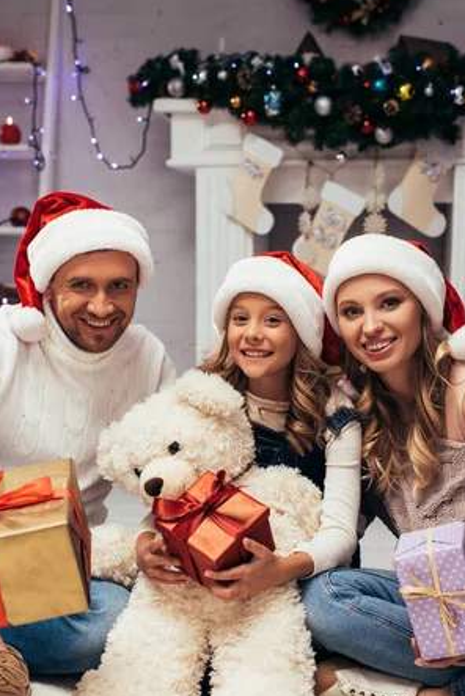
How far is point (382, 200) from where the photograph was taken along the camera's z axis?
3507 millimetres

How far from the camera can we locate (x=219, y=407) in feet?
5.38

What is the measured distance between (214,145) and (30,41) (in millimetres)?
1108

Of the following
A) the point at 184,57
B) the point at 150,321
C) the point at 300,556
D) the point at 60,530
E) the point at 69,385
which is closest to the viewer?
the point at 60,530

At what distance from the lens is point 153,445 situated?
5.34 ft

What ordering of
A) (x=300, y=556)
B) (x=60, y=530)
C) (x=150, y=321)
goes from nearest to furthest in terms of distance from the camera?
(x=60, y=530) < (x=300, y=556) < (x=150, y=321)

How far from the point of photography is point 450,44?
3.34 meters

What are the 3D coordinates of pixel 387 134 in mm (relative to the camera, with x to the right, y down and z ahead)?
(571, -786, 3280)

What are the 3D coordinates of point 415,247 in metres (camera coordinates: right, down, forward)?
(0.37, -0.20, 1.78)

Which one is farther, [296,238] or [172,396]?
[296,238]

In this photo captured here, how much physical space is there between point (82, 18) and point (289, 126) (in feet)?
4.09

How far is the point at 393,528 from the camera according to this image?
182 cm

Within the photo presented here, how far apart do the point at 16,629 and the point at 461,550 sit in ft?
2.91

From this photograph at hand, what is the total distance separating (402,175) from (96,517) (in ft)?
6.85

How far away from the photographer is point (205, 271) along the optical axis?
11.9ft

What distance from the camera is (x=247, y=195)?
3518mm

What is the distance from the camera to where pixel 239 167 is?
3.51 m

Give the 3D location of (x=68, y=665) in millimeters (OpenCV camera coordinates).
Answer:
(-330, 637, 1744)

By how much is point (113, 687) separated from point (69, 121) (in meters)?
3.02

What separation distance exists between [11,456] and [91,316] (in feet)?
1.13

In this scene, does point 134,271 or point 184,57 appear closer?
point 134,271

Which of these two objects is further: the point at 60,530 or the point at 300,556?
the point at 300,556

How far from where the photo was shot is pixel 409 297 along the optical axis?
174cm
